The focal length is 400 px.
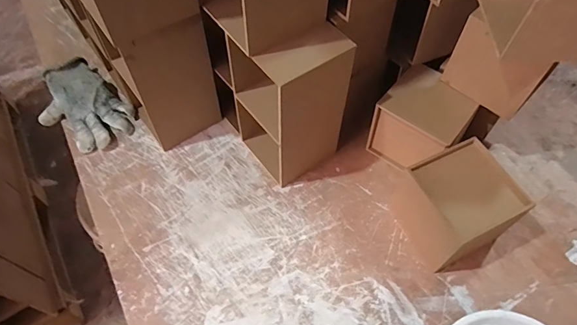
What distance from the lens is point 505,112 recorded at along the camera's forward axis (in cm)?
52.2

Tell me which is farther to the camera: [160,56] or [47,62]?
[47,62]

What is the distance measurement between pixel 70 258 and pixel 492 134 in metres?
1.260

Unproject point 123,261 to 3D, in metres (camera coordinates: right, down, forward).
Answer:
(-0.222, 0.134, 0.542)

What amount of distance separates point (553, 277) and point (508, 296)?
71mm

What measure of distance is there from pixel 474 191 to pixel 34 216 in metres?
1.260

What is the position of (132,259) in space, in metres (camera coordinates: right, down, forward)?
(-0.212, 0.131, 0.543)

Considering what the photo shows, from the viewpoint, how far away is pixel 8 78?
5.643 feet

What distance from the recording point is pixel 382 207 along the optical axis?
0.583m

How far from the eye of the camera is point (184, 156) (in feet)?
2.079

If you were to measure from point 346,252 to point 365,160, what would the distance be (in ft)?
0.521

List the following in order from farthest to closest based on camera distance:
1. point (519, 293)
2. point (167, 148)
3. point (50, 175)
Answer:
point (50, 175)
point (167, 148)
point (519, 293)

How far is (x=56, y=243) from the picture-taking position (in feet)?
4.214

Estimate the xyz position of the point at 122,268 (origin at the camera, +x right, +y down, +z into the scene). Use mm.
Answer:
(-222, 142, 537)

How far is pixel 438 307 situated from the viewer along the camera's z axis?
506 millimetres

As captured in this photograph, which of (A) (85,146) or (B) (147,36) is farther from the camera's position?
(A) (85,146)

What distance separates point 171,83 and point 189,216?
0.189m

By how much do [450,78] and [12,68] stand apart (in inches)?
75.80

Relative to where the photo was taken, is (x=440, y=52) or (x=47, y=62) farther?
(x=47, y=62)

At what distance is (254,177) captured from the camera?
609 millimetres

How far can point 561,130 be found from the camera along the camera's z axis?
0.656m

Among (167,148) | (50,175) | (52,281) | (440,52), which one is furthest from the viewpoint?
(50,175)

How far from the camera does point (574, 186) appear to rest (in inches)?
23.56
